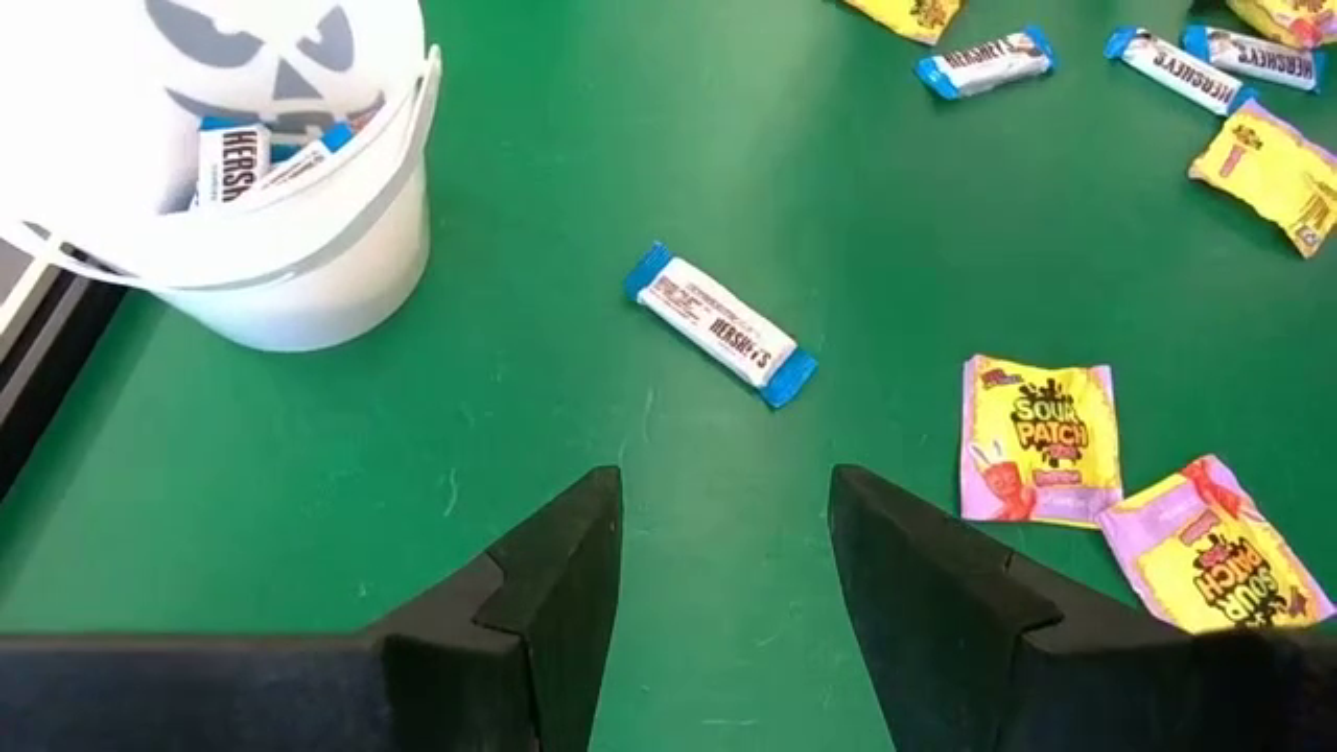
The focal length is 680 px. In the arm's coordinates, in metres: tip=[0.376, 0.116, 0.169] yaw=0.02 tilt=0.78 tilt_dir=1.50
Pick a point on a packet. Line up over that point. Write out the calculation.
Packet: pixel (1037, 410)
Where the gripper would land: (664, 613)
Error right in the picture ≈ 0.173 m
Error up in the picture ≈ 0.089 m
Picture right, in the arm's axes = (cos(yaw), sin(yaw)) = (cos(0.02), sin(0.02)) = (1.000, 0.020)
Picture up, in the arm's axes = (-sin(yaw), cos(yaw)) = (-0.020, 1.000)
Move = error right × picture right + error up × picture up = 0.173 × (1.000, 0.020) + 0.089 × (-0.020, 1.000) = (0.171, 0.092) m
Goal = tip + move = (0.376, 0.116) + (0.171, 0.092) = (0.547, 0.208) m
Distance to move = √(0.171² + 0.092²) = 0.194 m
Lined up before the move (within 0.02 m)? 0.194 ≥ 0.02, so no
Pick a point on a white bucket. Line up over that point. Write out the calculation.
White bucket: pixel (289, 268)
Where the gripper would land: (664, 613)
Error right in the picture ≈ -0.127 m
Error up in the picture ≈ 0.096 m
Picture right, in the arm's axes = (cos(yaw), sin(yaw)) = (cos(0.02), sin(0.02)) = (1.000, 0.020)
Picture up, in the arm's axes = (-sin(yaw), cos(yaw)) = (-0.020, 1.000)
Move = error right × picture right + error up × picture up = -0.127 × (1.000, 0.020) + 0.096 × (-0.020, 1.000) = (-0.129, 0.093) m
Goal = tip + move = (0.376, 0.116) + (-0.129, 0.093) = (0.247, 0.209) m
Distance to move = √((-0.129)² + 0.093²) = 0.159 m
Lined up before the move (within 0.02 m)? 0.159 ≥ 0.02, so no
